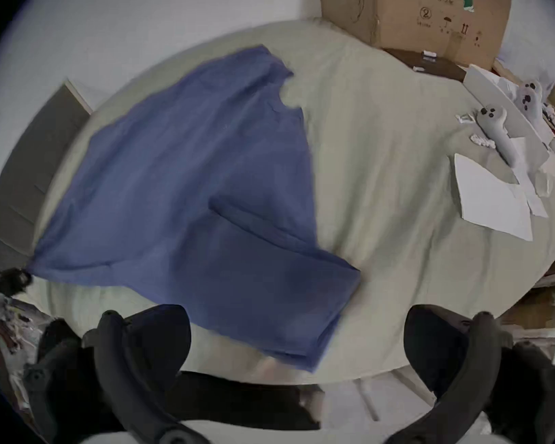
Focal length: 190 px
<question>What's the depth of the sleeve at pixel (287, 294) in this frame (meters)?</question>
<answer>0.143 meters</answer>
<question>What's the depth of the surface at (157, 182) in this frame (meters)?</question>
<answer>0.213 meters</answer>
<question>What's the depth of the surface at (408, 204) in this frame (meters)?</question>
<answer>0.153 meters</answer>
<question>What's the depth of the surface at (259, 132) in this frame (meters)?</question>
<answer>0.222 meters</answer>
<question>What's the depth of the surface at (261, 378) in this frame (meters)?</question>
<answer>0.120 meters</answer>
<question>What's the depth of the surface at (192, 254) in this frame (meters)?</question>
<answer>0.175 meters</answer>
